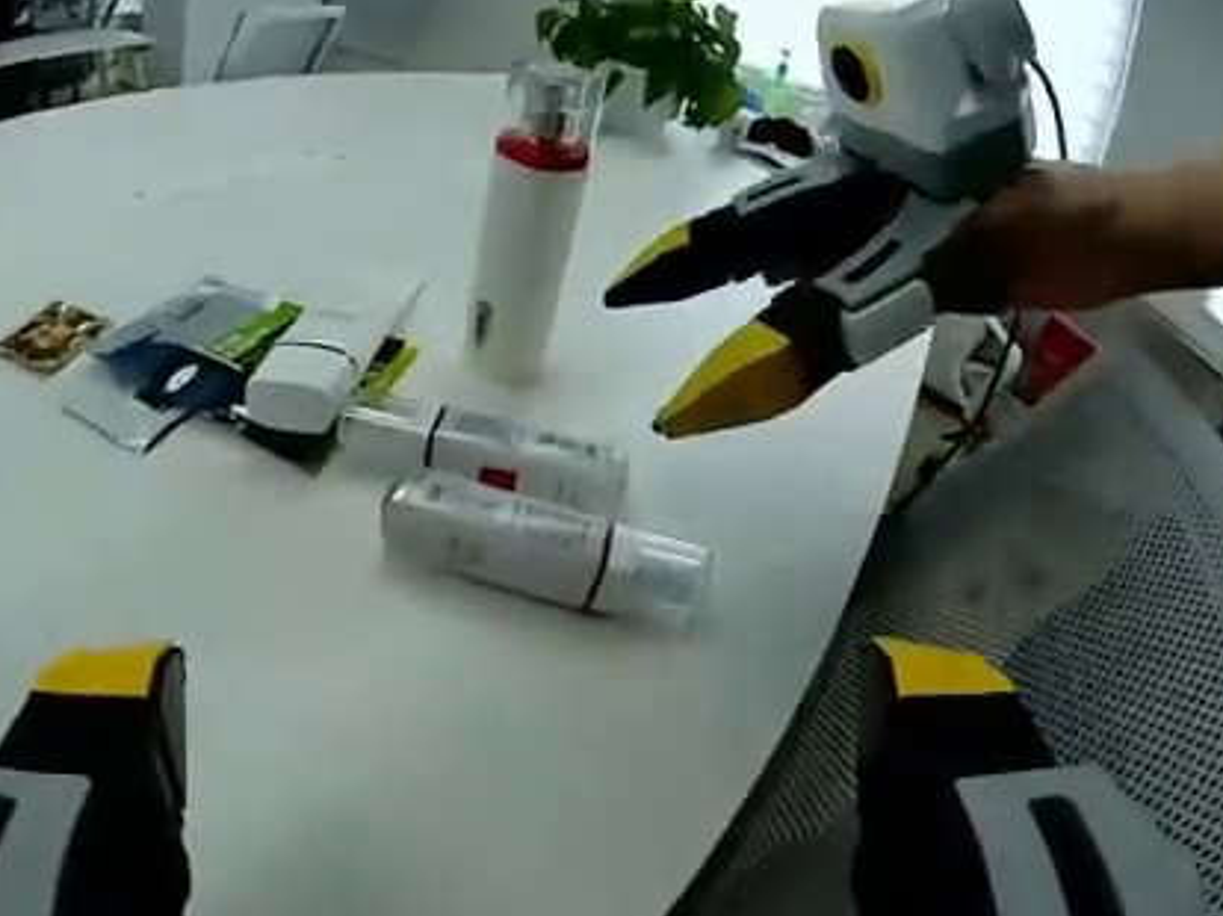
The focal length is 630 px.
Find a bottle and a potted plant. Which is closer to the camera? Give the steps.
Bottle: pixel (559, 556), depth: about 21.4 cm
Potted plant: pixel (666, 45), depth: about 90.7 cm
Comparison: 21.4 < 90.7
Closer: bottle
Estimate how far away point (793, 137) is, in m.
1.418
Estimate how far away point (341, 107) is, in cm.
88.6
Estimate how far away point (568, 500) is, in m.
0.255
